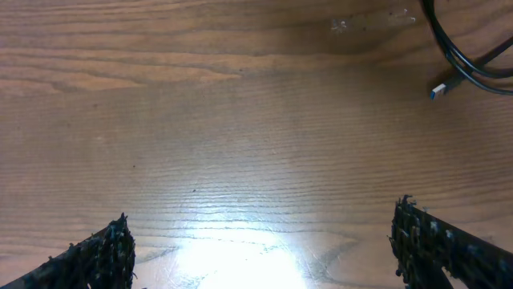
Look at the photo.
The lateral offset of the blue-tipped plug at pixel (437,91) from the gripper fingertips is 0.178 m to the right.
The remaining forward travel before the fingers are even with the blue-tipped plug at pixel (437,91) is 0.179 m.
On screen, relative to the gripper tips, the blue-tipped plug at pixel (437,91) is higher.
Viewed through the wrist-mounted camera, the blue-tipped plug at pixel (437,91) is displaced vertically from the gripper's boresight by 0.012 m up.
